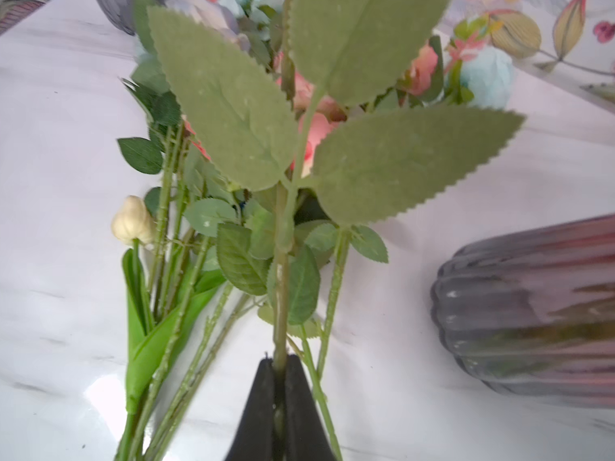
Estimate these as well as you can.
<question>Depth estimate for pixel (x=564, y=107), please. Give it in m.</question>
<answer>0.31 metres</answer>
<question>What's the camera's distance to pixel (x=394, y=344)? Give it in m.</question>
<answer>0.23 metres</answer>
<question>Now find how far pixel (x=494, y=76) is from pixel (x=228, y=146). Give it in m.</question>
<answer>0.26 metres</answer>
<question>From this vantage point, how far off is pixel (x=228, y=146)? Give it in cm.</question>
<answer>8 centimetres</answer>
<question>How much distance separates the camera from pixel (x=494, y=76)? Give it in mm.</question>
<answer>244 millimetres</answer>
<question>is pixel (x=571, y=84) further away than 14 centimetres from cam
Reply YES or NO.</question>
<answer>YES</answer>
